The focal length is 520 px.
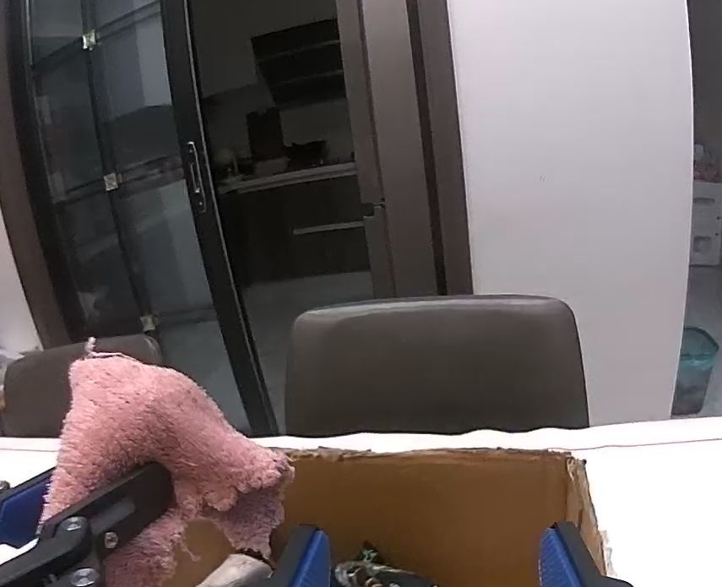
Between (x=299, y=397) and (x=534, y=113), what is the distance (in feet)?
2.96

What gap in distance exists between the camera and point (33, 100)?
59.24 inches

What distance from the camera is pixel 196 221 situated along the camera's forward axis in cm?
152.2

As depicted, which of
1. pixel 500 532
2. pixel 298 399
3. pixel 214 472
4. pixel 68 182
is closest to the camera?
pixel 214 472

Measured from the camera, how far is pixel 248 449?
0.16 meters

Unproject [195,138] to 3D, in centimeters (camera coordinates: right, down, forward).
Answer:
(-49.0, -47.0, 144.0)

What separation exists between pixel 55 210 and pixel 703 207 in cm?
351.1

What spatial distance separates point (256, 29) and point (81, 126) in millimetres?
2050

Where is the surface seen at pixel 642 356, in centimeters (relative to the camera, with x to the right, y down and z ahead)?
(78.0, 15.4, 129.6)

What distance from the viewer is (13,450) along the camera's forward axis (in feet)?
2.26

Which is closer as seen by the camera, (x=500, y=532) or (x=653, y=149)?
(x=500, y=532)

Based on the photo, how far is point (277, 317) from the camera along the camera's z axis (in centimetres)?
299.5

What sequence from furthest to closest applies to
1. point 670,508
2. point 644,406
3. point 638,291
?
1. point 644,406
2. point 638,291
3. point 670,508

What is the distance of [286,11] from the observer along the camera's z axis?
3.08m

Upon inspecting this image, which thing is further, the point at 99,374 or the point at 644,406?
the point at 644,406

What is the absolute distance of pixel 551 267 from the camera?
1.28 meters

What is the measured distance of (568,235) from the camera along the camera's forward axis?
123.7cm

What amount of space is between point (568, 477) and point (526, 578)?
0.323 feet

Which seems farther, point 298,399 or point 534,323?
point 298,399

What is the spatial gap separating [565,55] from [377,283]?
90.7 cm

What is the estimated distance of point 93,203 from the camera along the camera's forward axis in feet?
5.28

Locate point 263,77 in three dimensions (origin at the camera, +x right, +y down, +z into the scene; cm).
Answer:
(-68.6, -148.9, 330.9)

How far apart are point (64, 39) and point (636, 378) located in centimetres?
212.4
